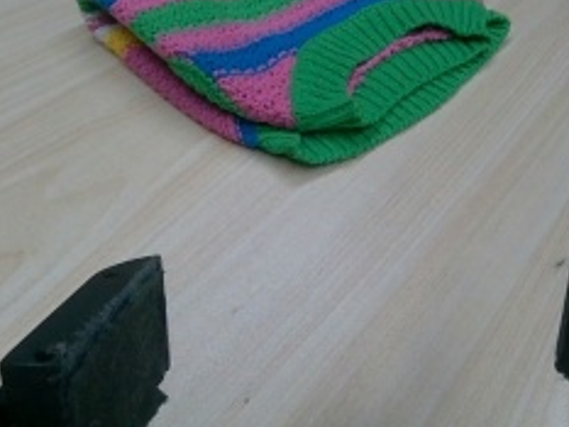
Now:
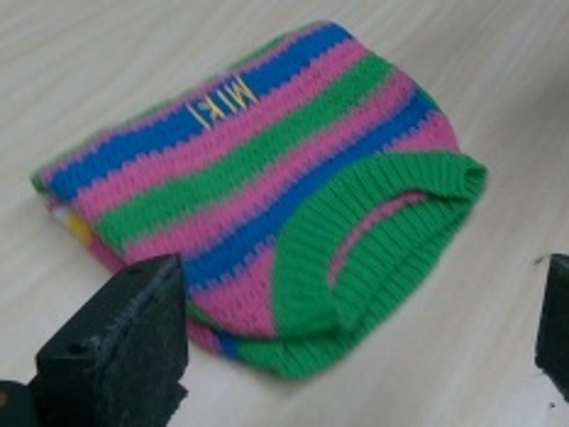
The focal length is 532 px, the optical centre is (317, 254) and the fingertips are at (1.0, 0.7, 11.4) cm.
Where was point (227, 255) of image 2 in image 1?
[251, 56]
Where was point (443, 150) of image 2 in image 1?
out of view
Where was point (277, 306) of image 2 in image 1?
[295, 97]
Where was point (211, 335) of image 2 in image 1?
[233, 124]
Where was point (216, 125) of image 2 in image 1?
out of view
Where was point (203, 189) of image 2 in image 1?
[232, 11]
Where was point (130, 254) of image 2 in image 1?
[160, 43]
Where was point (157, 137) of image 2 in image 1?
out of view
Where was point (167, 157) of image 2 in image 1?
out of view
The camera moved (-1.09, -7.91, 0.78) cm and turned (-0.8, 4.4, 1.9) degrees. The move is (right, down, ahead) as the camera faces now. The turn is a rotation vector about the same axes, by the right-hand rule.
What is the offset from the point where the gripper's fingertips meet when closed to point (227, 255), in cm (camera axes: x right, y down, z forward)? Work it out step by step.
Same point in image 1: (251, 56)
Lens distortion: small
Without the rotation = (251, 56) rotated by (0.8, -4.4, -1.9) degrees = (202, 48)
Parallax in y = 48 - 255 = -207 px
Pixels from centre = 48 - 254 = -206 px
Depth = (focal length * move down - pixels from centre * move ahead) / parallax = (532 * (-7.91) - (-206) * 0.78) / (-207) = (-4208.12 - (-160.68)) / (-207) = -4047.44 / (-207) = 19.6 cm
Right of the camera = (x - centre x) * depth / focal length = (227 - 317) * 19.6 / 532 = -3.3 cm
Down from the camera = (y - centre y) * depth / focal length = (255 - 254) * 19.6 / 532 = 0.0 cm
From the fingertips = (right, down, depth) - fingertips = (-3.3, 0.0, 19.6) - (1.0, 0.7, 11.4) = (-4.3, -0.7, 8.2) cm
Between the fingers? no
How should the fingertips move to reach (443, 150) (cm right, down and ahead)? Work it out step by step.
Same point in image 1: out of view, so can't triangulate
Estimated depth: about 24.7 cm
Right of the camera = (x - centre x) * depth / focal length = (443 - 317) * 24.7 / 532 = 5.8 cm
Down from the camera = (y - centre y) * depth / focal length = (150 - 254) * 24.7 / 532 = -4.8 cm
From the fingertips = (right, down, depth) - fingertips = (5.8, -4.8, 24.7) - (1.0, 0.7, 11.4) = (4.8, -5.5, 13.3) cm
Between the fingers? no
